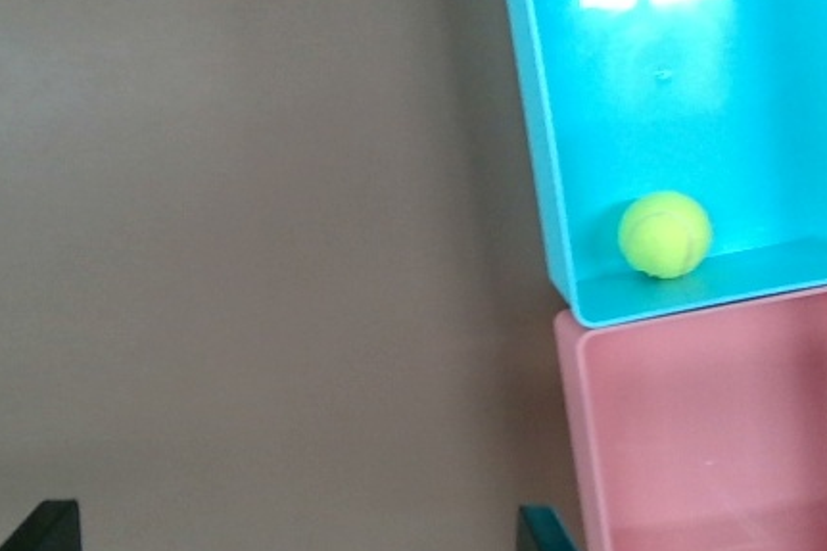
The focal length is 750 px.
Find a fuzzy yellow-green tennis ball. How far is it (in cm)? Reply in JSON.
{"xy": [666, 229], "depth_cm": 54.4}
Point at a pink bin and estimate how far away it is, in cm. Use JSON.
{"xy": [756, 440], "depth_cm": 62.9}
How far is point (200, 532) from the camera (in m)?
0.64
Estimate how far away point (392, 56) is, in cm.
58.4
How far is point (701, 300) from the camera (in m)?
0.51
